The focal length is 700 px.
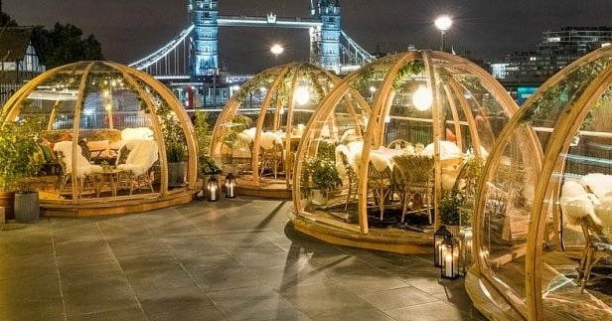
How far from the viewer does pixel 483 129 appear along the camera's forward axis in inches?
362

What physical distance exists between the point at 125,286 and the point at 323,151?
4559 millimetres

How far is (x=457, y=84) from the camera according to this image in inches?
354

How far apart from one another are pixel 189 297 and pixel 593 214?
3.42m

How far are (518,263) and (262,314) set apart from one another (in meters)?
2.53

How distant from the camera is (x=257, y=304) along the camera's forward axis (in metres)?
5.82

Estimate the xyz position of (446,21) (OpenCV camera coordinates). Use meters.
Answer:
(2.05, -2.03, 10.10)

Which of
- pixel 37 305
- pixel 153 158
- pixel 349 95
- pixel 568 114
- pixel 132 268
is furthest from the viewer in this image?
pixel 349 95

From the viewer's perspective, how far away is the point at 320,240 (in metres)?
8.15

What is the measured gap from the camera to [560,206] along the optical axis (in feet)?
21.1

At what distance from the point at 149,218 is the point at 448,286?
4.94 meters

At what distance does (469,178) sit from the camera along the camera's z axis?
8034mm

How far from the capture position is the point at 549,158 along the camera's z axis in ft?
15.3

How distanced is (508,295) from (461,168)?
276 cm

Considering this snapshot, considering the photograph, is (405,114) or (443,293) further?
(405,114)

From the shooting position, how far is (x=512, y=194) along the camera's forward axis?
256 inches

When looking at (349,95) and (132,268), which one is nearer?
(132,268)

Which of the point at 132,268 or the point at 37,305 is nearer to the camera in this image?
the point at 37,305

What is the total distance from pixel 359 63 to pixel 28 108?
59.6 m

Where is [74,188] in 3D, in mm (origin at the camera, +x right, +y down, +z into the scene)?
(-3277, 394, 10000)

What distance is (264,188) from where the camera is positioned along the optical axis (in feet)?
38.0

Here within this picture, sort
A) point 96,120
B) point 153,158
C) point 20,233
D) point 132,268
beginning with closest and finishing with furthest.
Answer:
point 132,268, point 20,233, point 153,158, point 96,120

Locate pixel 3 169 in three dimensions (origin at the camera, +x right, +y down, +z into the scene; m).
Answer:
(-4.10, 0.12, 9.64)
